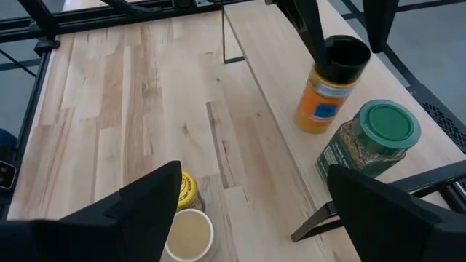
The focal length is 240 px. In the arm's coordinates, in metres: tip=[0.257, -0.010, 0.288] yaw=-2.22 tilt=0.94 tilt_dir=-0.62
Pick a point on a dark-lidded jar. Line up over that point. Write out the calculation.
Dark-lidded jar: pixel (371, 142)
Where the gripper would land: (250, 251)
Error right in the picture: about 0.089 m
Error up in the picture: about 0.046 m
Picture right, in the arm's axes = (cos(yaw), sin(yaw)) = (cos(-2.22), sin(-2.22)) = (-0.605, -0.797)
Picture up, in the arm's axes = (-sin(yaw), cos(yaw)) = (0.797, -0.605)
Move = error right * picture right + error up * picture up = 0.089 * (-0.605, -0.797) + 0.046 * (0.797, -0.605) = (-0.017, -0.099) m
New position = tip + move = (0.257, -0.010) + (-0.017, -0.099) = (0.240, -0.109) m
Distance to move = sqrt((-0.017)^2 + (-0.099)^2) = 0.100 m
Lined up before moving (within 0.02 m)? 0.100 >= 0.02, so no
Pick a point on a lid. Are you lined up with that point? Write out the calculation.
Lid: pixel (386, 124)
Where the gripper would land: (250, 251)
Error right in the picture: about 0.101 m
Error up in the picture: about 0.058 m
Picture right, in the arm's axes = (cos(yaw), sin(yaw)) = (cos(-2.22), sin(-2.22)) = (-0.605, -0.797)
Picture up, in the arm's axes = (-sin(yaw), cos(yaw)) = (0.797, -0.605)
Move = error right * picture right + error up * picture up = 0.101 * (-0.605, -0.797) + 0.058 * (0.797, -0.605) = (-0.015, -0.116) m
New position = tip + move = (0.257, -0.010) + (-0.015, -0.116) = (0.242, -0.126) m
Distance to move = sqrt((-0.015)^2 + (-0.116)^2) = 0.117 m
Lined up (within 0.02 m)? 0.117 >= 0.02, so no
